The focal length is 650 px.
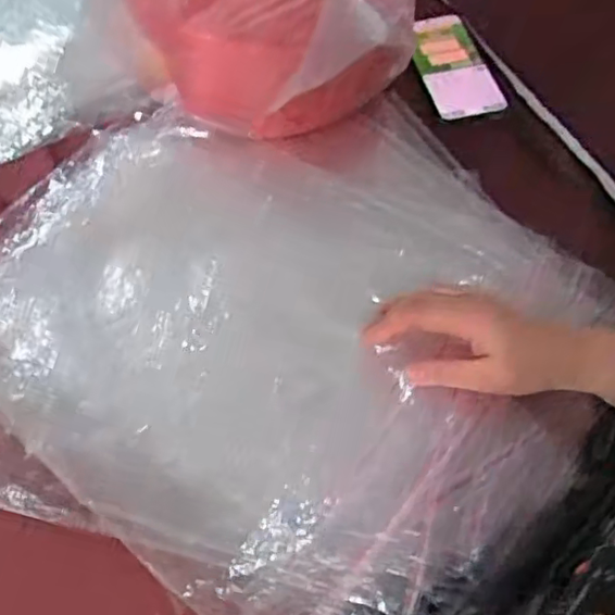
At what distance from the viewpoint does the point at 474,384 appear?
1.651ft

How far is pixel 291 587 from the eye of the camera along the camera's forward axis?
0.425 metres

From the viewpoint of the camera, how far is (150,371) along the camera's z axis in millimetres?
510

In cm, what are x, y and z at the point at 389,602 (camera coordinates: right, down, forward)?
(5.6, 20.2, 43.3)

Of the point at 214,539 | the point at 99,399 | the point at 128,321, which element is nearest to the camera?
the point at 214,539

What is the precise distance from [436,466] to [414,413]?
47mm

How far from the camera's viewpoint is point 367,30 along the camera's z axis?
61.9 centimetres

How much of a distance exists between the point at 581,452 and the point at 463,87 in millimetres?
436

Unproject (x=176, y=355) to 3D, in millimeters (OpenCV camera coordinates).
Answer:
(-107, 40, 523)

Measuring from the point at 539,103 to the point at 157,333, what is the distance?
48.8cm

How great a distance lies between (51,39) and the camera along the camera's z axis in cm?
75.0

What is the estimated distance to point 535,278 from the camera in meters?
0.576

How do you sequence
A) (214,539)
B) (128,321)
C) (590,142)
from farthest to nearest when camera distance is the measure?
(590,142) > (128,321) > (214,539)

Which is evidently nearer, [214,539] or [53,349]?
[214,539]

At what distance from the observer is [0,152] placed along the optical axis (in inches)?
27.04

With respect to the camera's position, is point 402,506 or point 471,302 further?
point 471,302

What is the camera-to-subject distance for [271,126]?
68.5cm

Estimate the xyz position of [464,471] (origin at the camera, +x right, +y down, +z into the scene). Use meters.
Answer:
(0.117, 0.123, 0.484)

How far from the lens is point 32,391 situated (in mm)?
481

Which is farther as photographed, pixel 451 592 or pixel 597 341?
pixel 597 341

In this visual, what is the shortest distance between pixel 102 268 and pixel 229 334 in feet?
0.421

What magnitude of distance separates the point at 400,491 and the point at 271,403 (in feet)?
0.395

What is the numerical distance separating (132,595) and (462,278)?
37.0cm
